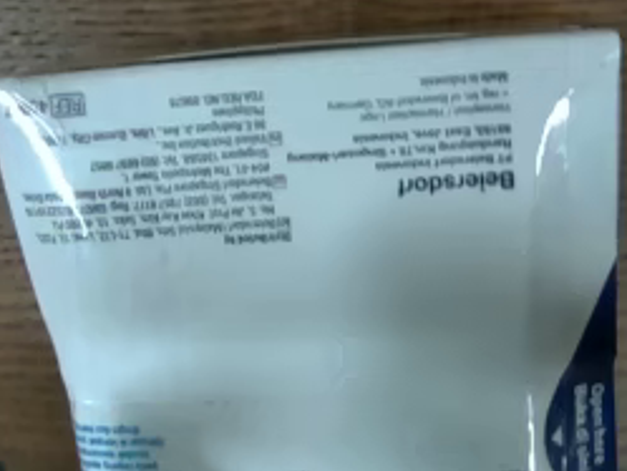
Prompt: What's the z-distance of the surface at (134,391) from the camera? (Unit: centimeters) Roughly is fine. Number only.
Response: 11

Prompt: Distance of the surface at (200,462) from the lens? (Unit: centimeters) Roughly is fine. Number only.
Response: 12

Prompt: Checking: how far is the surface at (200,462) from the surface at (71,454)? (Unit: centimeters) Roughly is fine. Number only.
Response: 6

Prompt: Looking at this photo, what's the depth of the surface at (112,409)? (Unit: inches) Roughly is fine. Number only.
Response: 5

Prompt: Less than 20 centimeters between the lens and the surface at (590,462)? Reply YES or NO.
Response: YES

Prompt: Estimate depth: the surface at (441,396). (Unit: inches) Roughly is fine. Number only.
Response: 4

